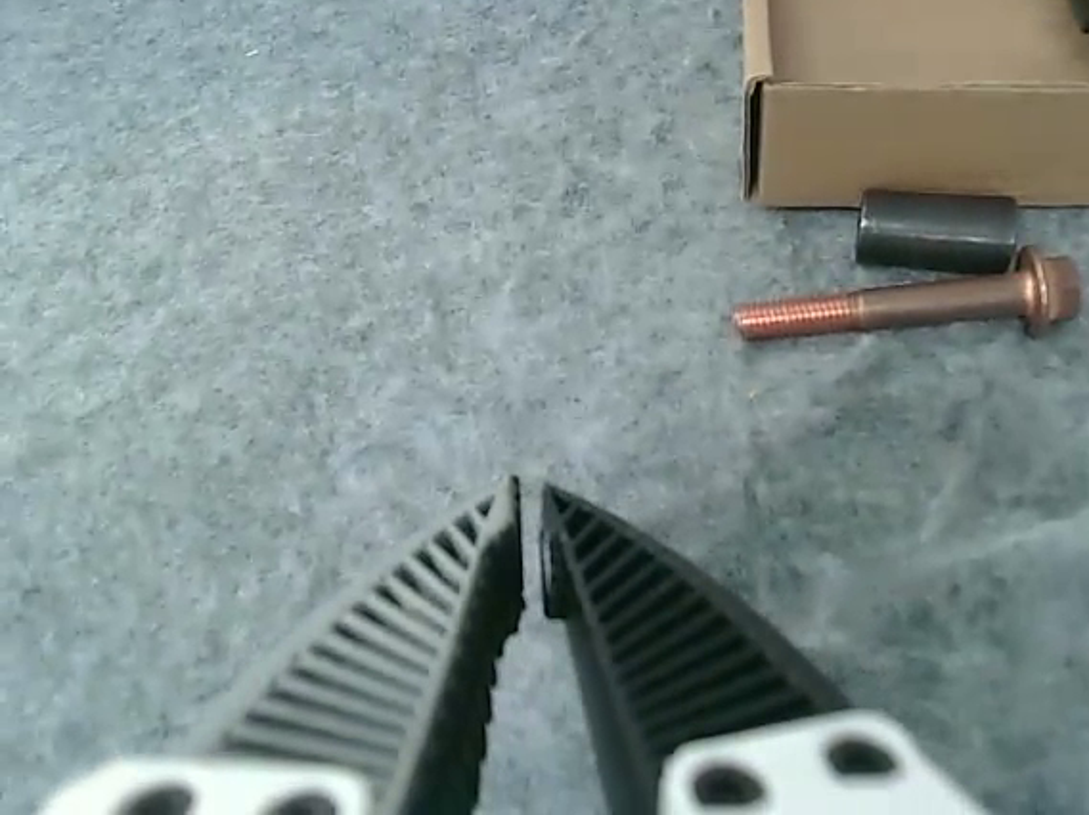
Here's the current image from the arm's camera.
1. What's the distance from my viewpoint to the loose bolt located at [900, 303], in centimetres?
20.1 cm
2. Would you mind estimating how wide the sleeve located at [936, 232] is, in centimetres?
1.8 cm
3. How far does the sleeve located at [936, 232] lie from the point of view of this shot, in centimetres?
20.5 cm
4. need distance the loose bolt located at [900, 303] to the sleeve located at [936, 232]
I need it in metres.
0.020 m
